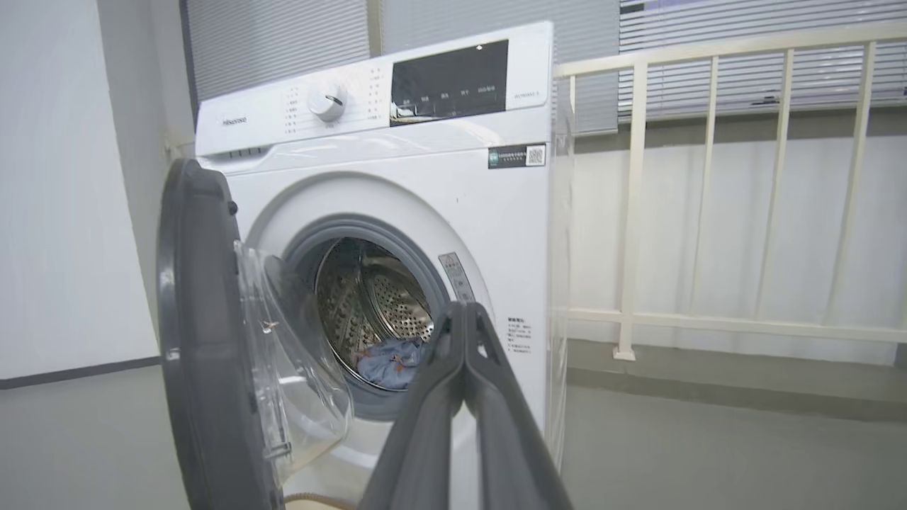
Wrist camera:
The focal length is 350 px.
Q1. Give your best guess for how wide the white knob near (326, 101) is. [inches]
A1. 2.0 in.

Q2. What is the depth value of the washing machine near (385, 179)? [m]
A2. 0.436 m.

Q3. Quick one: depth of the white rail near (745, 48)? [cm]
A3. 83.7 cm.

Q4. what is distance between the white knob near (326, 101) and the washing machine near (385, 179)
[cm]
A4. 12.3 cm.

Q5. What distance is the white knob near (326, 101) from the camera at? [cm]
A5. 43.1 cm.

